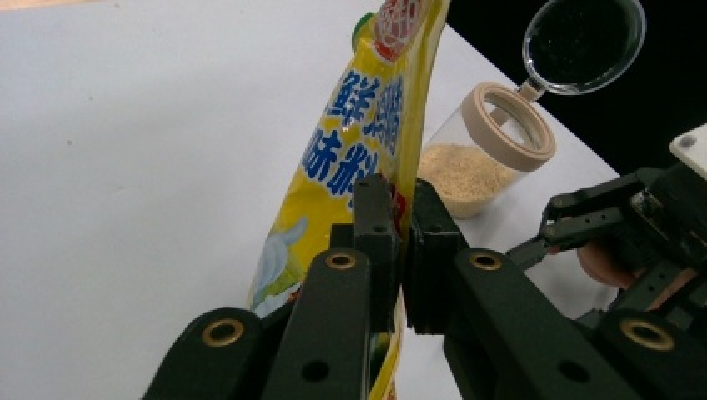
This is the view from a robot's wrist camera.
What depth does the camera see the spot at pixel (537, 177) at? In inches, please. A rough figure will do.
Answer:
17 in
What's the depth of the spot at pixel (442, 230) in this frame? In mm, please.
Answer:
80 mm
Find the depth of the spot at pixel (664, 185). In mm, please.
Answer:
195 mm
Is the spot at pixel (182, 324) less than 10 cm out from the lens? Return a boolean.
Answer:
false
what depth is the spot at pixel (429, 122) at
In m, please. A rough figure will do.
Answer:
0.39 m
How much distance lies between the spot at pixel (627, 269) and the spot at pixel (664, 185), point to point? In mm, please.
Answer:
75 mm
